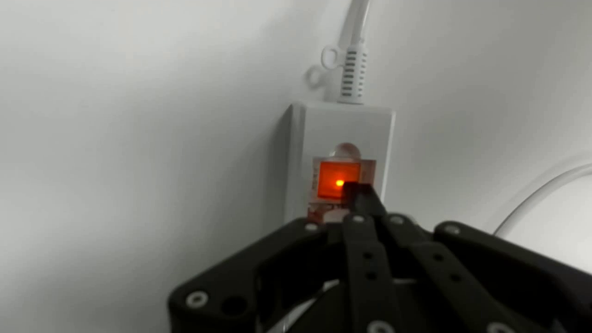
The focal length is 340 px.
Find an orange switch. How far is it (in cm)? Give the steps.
Pixel: (338, 172)
Opposite edges: (318, 179), (358, 181)
Size in pixels = √((358 - 318)² + (181 - 179)²) = 40 px
Real size ≈ 2.0 cm
Distance from the camera = focal length × real size / size in pixels = 340 × 2.0 / 40 = 17.0 cm
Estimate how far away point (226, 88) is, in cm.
19.2
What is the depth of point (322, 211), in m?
0.173
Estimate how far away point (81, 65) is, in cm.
18.1
